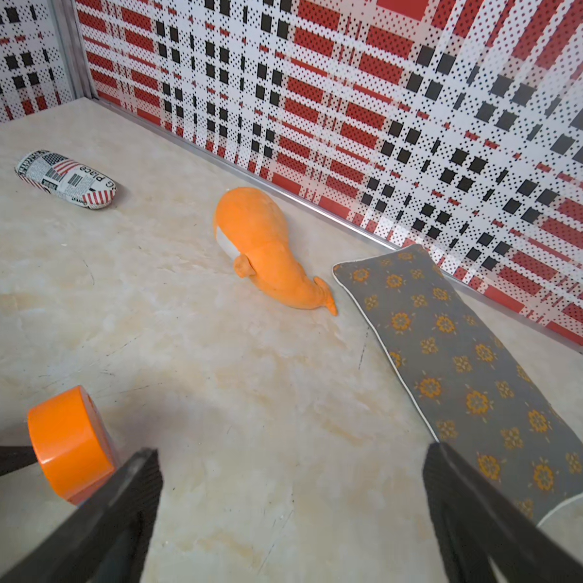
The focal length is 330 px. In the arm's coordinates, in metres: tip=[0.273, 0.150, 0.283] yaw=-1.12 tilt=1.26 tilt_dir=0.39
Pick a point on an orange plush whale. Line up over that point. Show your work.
Orange plush whale: at (251, 229)
Going straight down, the gripper lands at: (230, 581)
Gap right in the image ≈ -0.023 m (measured parallel to the ground, though from here the point appears right of the landing spot)
Gap up in the image ≈ 0.339 m
Image right, in the arm's axes = (cos(yaw), sin(yaw)) = (cos(-1.12), sin(-1.12)) = (0.436, -0.900)
Image up, in the arm's axes = (-sin(yaw), cos(yaw)) = (0.900, 0.436)
Move = gap right · image right + gap up · image up = -0.023 · (0.436, -0.900) + 0.339 · (0.900, 0.436) = (0.295, 0.169) m
Target = tip + move = (0.273, 0.150) + (0.295, 0.169) = (0.568, 0.319) m
Distance to move = √(0.295² + 0.169²) = 0.340 m
Lined up before moving (within 0.02 m)? 0.340 ≥ 0.02, so no
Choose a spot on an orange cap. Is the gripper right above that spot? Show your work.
Orange cap: at (70, 438)
Going straight down, the gripper lands at: (230, 581)
Gap right in the image ≈ -0.119 m
Gap up in the image ≈ 0.051 m
Image right, in the arm's axes = (cos(yaw), sin(yaw)) = (cos(-1.12), sin(-1.12)) = (0.436, -0.900)
Image up, in the arm's axes = (-sin(yaw), cos(yaw)) = (0.900, 0.436)
Move = gap right · image right + gap up · image up = -0.119 · (0.436, -0.900) + 0.051 · (0.900, 0.436) = (-0.006, 0.129) m
Target = tip + move = (0.273, 0.150) + (-0.006, 0.129) = (0.267, 0.279) m
Distance to move = √((-0.006)² + 0.129²) = 0.129 m
Lined up (within 0.02 m)? 0.129 ≥ 0.02, so no
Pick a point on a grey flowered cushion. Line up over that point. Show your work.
Grey flowered cushion: at (478, 399)
Going straight down, the gripper lands at: (230, 581)
Gap right in the image ≈ 0.261 m
Gap up in the image ≈ 0.153 m
Image right, in the arm's axes = (cos(yaw), sin(yaw)) = (cos(-1.12), sin(-1.12)) = (0.436, -0.900)
Image up, in the arm's axes = (-sin(yaw), cos(yaw)) = (0.900, 0.436)
Move = gap right · image right + gap up · image up = 0.261 · (0.436, -0.900) + 0.153 · (0.900, 0.436) = (0.251, -0.168) m
Target = tip + move = (0.273, 0.150) + (0.251, -0.168) = (0.524, -0.018) m
Distance to move = √(0.251² + (-0.168)²) = 0.302 m
Lined up before moving (within 0.02 m)? 0.302 ≥ 0.02, so no
